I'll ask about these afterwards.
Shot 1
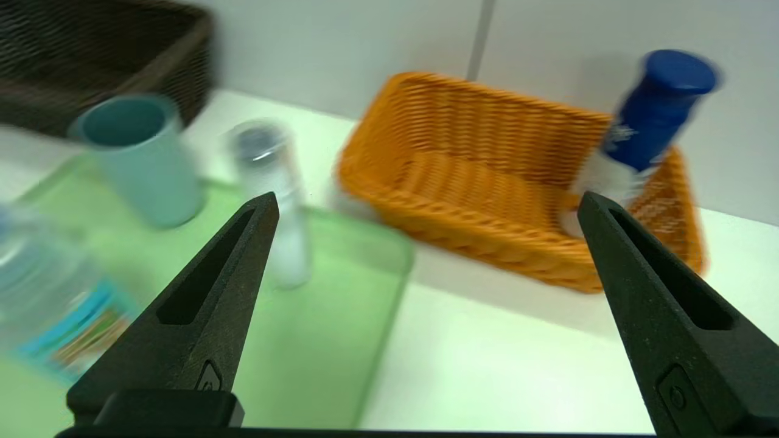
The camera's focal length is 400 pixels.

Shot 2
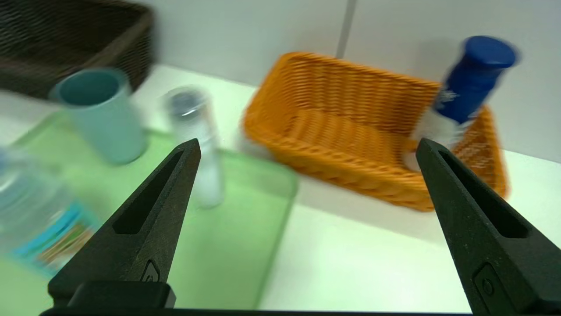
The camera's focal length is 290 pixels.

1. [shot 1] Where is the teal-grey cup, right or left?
left
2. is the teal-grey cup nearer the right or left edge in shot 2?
left
